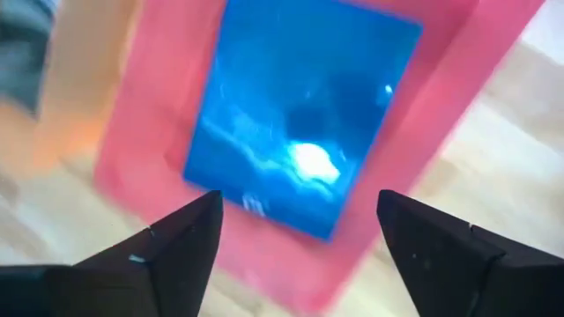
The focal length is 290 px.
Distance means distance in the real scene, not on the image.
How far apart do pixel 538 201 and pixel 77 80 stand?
0.35m

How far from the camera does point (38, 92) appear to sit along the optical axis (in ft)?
0.83

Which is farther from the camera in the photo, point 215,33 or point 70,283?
point 215,33

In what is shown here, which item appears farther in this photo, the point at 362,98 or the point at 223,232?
the point at 223,232

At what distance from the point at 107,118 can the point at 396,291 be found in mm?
296

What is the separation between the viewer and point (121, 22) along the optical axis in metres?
0.23

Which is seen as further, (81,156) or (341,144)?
(81,156)

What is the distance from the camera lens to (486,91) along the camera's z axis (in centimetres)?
19.2

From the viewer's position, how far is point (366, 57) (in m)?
0.19

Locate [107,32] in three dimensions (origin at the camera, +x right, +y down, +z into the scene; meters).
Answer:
(-0.141, -0.103, 0.232)

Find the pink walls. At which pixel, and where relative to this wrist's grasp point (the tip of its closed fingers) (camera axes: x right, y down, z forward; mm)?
(458, 84), offset (111, -69, 85)

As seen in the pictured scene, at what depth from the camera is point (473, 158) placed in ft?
0.67

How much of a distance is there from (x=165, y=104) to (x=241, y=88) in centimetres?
8.0

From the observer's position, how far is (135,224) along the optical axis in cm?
28.4

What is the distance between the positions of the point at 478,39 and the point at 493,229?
13.5 cm

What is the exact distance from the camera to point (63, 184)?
0.29 metres

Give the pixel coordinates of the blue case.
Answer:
(300,124)

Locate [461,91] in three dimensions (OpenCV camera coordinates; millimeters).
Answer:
(123, -46, 195)

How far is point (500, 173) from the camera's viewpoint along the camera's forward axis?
0.659 feet
